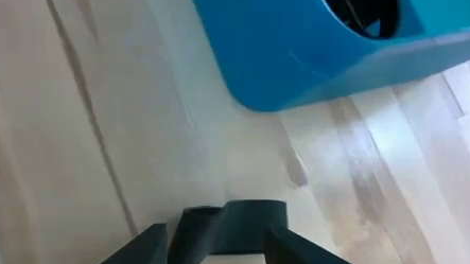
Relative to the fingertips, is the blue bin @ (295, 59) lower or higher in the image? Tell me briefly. In the image, the blue bin @ (295, 59) appears higher than the fingertips.
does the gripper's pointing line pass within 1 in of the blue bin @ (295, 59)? No
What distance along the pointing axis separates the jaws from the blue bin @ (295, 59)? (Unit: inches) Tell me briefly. Looks like 1.2 in.
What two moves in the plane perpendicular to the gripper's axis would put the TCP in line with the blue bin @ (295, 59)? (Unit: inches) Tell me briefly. Move 1.0 in right and 2.1 in up.
